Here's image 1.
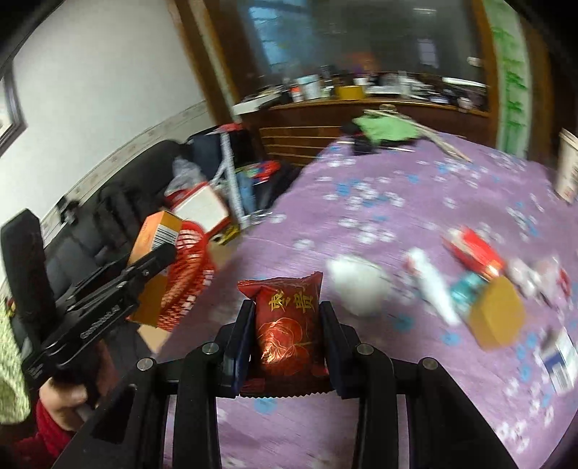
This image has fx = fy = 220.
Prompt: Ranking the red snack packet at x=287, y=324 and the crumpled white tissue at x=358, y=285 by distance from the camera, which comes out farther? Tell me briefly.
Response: Looks like the crumpled white tissue.

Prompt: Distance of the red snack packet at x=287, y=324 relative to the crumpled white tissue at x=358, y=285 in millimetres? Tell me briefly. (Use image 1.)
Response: I'd say 131 millimeters.

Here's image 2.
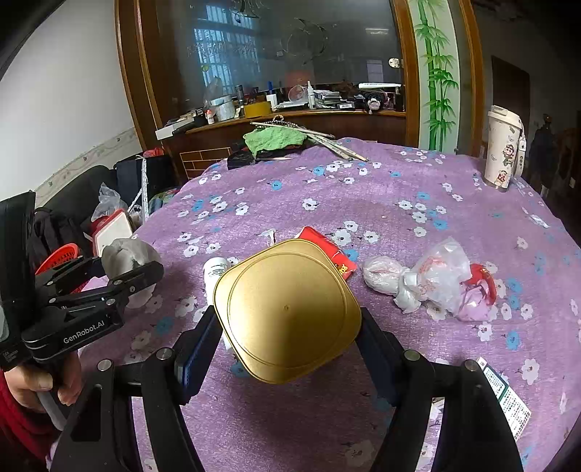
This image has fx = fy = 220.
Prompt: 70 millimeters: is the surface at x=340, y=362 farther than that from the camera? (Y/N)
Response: Y.

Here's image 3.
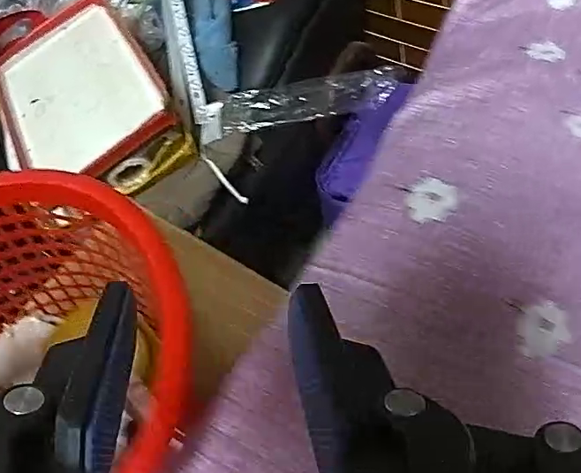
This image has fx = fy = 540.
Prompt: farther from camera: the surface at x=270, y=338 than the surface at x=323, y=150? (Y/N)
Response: N.

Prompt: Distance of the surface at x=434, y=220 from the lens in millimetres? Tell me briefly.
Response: Estimated at 242 millimeters.

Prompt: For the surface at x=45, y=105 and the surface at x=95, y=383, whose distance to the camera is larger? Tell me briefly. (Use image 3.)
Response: The surface at x=45, y=105 lies farther out.

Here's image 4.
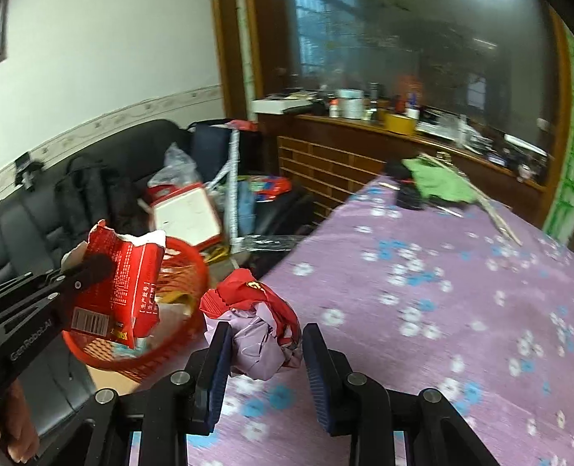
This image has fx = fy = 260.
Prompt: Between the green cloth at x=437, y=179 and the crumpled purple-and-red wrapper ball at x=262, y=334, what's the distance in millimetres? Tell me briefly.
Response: Looks like 521 millimeters.

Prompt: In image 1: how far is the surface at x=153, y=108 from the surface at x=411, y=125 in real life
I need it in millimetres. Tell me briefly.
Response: Close to 1463 millimeters.

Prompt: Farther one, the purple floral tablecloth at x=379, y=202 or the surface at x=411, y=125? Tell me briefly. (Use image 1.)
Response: The surface at x=411, y=125, by depth.

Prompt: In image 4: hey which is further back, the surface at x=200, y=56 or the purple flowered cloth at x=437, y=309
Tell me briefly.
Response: That's the surface at x=200, y=56.

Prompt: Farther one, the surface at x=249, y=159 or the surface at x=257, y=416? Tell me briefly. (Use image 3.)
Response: The surface at x=249, y=159, I'd say.

